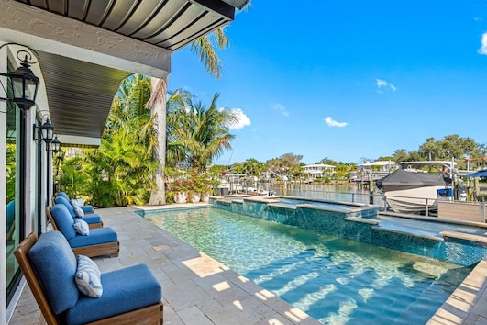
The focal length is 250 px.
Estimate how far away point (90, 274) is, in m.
2.127
